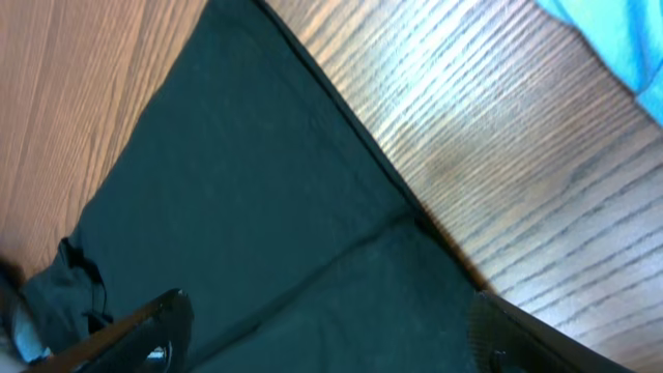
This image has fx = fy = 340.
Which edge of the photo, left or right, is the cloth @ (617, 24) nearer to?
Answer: right
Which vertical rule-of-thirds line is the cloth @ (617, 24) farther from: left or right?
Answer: left
